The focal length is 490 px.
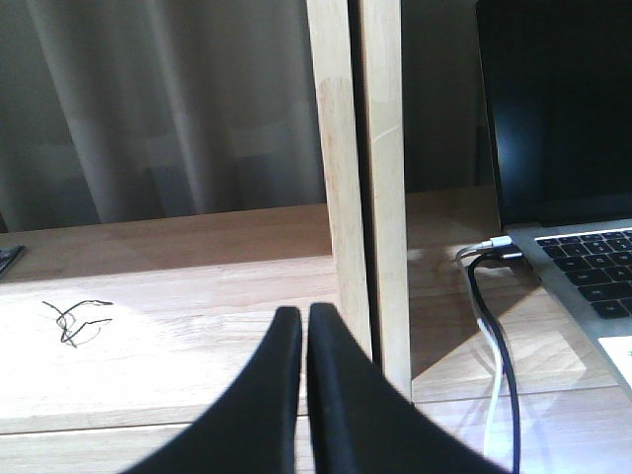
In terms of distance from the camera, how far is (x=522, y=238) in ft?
1.43

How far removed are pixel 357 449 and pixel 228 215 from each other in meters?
0.54

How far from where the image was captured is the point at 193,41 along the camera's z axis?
1.951 ft

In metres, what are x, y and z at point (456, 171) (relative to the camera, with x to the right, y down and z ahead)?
(0.201, -0.058, 0.641)

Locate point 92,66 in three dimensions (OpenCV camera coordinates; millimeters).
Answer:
(-258, -182, 598)

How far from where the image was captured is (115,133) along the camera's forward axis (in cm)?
63.7

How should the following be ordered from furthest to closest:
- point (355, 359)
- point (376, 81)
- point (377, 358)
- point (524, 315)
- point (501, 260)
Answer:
point (501, 260), point (524, 315), point (377, 358), point (376, 81), point (355, 359)

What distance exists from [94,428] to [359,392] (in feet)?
1.07

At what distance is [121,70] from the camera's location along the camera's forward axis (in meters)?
0.61

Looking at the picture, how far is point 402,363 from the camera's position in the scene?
0.32 metres

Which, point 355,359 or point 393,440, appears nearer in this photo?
point 393,440

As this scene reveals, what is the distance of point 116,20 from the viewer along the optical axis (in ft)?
1.92

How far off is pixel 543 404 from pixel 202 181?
1.596 feet

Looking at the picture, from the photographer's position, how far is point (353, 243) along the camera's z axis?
0.27 meters

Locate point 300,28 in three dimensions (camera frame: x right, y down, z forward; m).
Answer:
(-0.004, -0.226, 0.589)

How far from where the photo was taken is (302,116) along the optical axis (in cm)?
63.9

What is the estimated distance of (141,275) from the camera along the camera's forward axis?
1.594ft

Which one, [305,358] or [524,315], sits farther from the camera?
[524,315]

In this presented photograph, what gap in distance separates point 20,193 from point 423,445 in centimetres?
76.1

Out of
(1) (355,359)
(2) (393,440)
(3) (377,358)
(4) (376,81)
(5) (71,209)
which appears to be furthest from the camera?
(5) (71,209)

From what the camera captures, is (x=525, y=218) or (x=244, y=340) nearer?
(x=244, y=340)

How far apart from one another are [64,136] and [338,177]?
539 millimetres

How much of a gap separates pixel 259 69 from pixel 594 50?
14.40 inches
